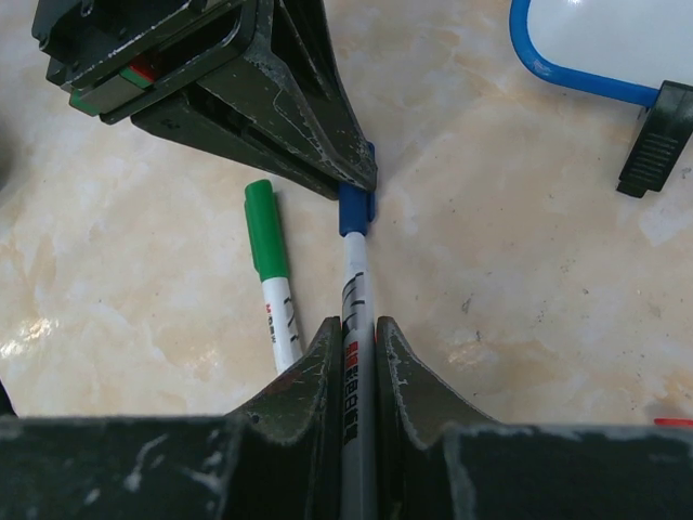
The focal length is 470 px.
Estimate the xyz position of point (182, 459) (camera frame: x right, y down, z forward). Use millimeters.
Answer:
(-11, 14, 33)

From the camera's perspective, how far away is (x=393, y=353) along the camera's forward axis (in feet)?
0.349

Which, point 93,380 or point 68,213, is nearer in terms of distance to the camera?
point 93,380

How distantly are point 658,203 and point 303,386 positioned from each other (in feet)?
0.458

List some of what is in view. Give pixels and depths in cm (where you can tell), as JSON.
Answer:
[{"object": "cap", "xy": [353, 208], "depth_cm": 17.7}, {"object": "blue marker", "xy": [355, 285]}, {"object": "green marker", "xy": [266, 243], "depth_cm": 18.6}]

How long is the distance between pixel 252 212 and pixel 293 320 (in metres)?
0.047

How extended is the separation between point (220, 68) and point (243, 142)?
33 mm

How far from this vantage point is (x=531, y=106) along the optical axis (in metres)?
0.176

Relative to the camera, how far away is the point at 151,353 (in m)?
0.201

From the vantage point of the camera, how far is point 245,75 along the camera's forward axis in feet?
0.385

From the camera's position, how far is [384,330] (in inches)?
4.88

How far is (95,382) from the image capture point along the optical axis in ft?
0.676

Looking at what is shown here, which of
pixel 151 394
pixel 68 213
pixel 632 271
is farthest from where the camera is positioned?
pixel 68 213

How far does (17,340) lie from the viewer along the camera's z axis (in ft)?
0.738

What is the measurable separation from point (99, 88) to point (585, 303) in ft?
0.523

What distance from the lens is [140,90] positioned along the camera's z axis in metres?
0.126

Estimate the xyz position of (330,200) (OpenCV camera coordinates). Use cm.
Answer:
(-0.6, -2.4, 19.3)

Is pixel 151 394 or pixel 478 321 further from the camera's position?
pixel 151 394
